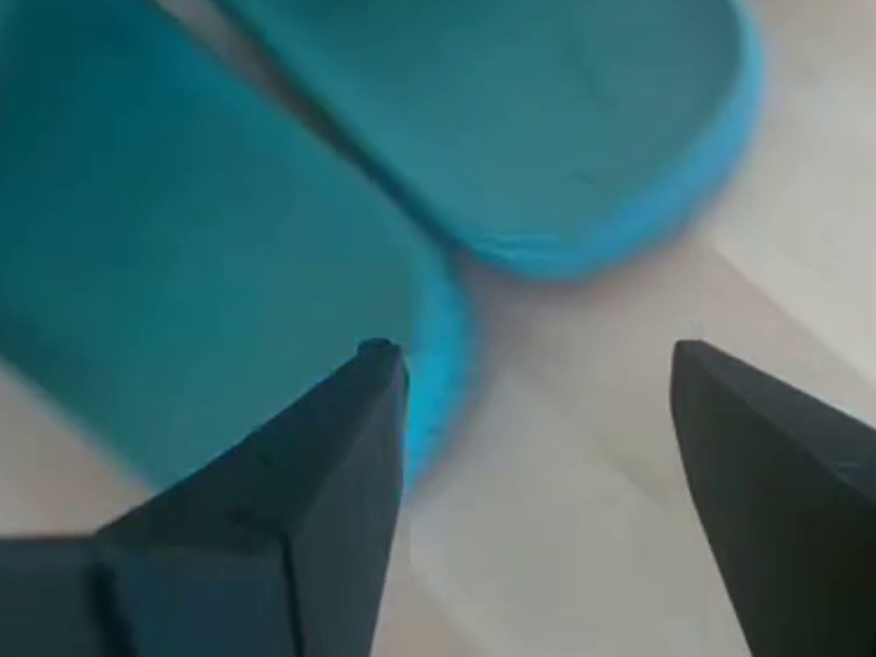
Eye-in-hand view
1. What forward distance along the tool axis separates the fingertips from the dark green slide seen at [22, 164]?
Approx. 81 mm.
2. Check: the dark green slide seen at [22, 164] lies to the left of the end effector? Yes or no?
Yes
